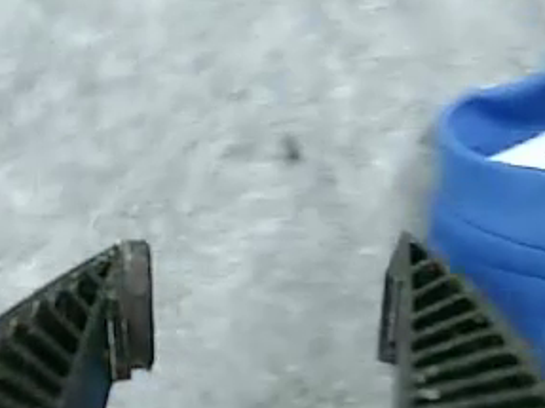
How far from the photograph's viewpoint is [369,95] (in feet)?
0.651

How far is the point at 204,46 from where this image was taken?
0.625ft

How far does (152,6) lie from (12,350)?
104 millimetres

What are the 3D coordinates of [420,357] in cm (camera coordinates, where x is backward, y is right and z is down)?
(-10.7, 1.7, 1.8)

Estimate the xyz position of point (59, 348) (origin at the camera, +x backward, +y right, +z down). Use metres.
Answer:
(-0.108, -0.027, 0.018)

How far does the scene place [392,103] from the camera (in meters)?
0.200

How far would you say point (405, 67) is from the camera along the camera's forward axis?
20.0 centimetres

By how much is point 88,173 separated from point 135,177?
0.010 metres

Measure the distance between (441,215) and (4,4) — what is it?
102 millimetres

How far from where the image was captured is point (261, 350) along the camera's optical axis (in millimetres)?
195

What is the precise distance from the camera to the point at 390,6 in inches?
7.83

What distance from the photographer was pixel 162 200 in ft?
0.622

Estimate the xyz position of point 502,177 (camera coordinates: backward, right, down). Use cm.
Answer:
(-17.4, 4.4, -0.5)

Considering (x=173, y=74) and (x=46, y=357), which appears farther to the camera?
(x=173, y=74)

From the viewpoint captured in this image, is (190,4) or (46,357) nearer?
(46,357)

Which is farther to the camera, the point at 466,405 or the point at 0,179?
the point at 0,179

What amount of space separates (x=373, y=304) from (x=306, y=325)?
0.052 ft

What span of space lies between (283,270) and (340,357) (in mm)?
23

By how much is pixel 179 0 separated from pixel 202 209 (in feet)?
0.154

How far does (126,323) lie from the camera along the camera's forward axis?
0.400 ft

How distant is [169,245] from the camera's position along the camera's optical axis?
19.0cm
